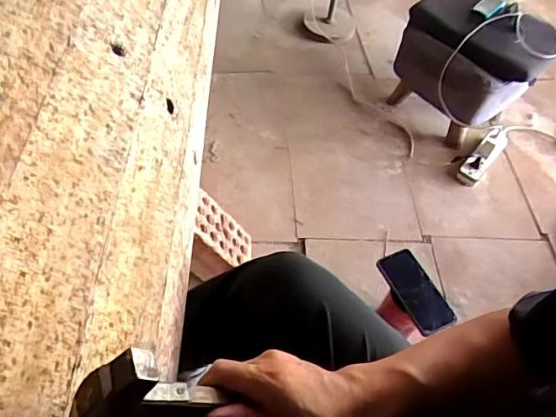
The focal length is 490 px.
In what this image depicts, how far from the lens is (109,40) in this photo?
0.501m

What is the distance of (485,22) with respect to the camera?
3.939 ft

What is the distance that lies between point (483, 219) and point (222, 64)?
85.0cm

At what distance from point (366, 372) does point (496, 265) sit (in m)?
0.834

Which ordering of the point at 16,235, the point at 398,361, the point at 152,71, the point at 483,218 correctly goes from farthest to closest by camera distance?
the point at 483,218
the point at 152,71
the point at 398,361
the point at 16,235

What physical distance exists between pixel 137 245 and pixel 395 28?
137.5 centimetres

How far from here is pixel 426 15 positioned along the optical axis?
1.231m

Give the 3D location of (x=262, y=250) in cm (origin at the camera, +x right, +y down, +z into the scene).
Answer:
(-3.5, 9.5, 110.0)

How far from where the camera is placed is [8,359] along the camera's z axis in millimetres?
306

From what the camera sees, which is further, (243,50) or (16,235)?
(243,50)

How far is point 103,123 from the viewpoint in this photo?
45.2cm

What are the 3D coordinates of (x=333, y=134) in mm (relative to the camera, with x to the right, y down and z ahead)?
(150, -201, 1342)

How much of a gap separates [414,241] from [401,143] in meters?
0.313

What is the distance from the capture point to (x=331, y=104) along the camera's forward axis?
1415 millimetres

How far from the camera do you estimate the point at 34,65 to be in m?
0.417

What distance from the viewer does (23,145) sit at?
0.376 meters

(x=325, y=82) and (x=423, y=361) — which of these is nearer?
(x=423, y=361)

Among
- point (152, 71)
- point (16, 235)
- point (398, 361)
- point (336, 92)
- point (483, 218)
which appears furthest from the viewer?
point (336, 92)

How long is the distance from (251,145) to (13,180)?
0.945m

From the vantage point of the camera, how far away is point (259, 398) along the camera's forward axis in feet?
1.185

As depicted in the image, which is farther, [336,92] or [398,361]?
[336,92]

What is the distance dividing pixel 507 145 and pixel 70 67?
46.77 inches

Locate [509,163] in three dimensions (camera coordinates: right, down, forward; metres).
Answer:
(0.619, -0.121, 1.320)
